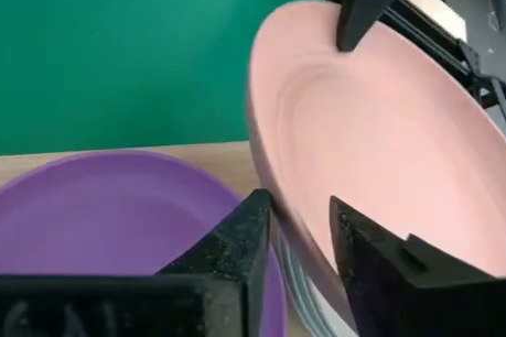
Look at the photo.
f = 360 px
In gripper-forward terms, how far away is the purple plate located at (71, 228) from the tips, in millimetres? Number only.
85

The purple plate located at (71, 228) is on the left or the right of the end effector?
left

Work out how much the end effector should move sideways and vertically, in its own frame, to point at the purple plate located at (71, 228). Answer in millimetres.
124 left; 68 down

